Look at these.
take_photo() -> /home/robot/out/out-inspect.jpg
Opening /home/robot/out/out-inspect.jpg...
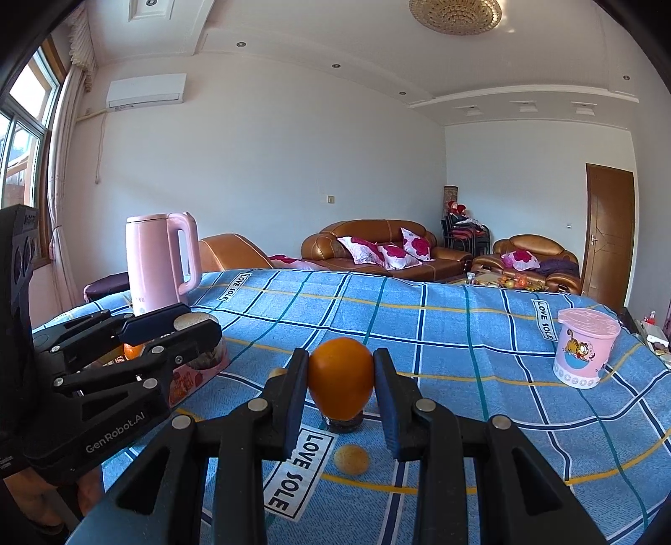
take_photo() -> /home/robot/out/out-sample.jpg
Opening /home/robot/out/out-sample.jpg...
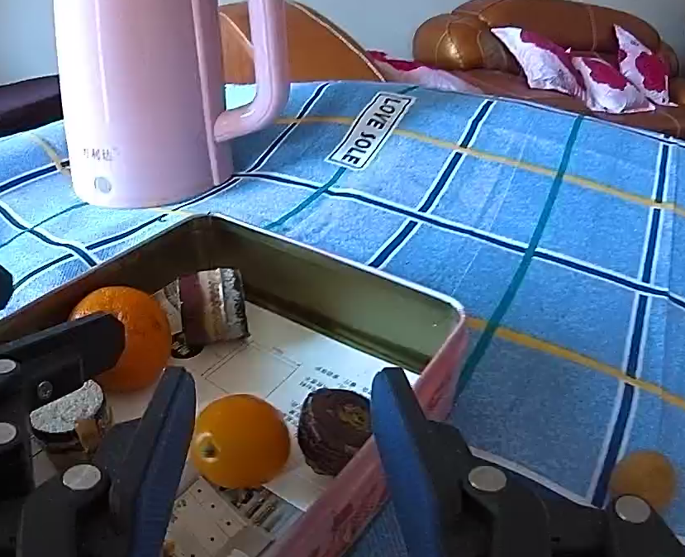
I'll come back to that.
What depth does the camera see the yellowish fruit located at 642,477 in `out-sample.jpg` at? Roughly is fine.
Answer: 15 centimetres
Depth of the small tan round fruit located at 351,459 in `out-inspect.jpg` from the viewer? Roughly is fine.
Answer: 16 centimetres
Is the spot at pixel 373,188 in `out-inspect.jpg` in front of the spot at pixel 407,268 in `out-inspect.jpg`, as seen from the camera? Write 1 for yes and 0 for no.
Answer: 0
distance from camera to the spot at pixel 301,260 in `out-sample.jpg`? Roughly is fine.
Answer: 23 centimetres
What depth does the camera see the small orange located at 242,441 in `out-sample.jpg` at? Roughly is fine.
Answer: 16 centimetres
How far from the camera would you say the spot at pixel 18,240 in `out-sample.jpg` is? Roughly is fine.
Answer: 31 centimetres
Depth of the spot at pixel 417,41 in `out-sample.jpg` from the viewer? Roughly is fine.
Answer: 233 centimetres
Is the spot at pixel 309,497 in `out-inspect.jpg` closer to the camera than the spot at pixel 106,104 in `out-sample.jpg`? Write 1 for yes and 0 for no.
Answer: 1
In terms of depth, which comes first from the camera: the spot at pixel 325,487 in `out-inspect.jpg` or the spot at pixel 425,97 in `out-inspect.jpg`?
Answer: The spot at pixel 325,487 in `out-inspect.jpg`
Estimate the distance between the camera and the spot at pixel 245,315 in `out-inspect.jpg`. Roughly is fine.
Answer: 45 centimetres
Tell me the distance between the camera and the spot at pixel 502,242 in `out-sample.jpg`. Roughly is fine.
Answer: 31 centimetres
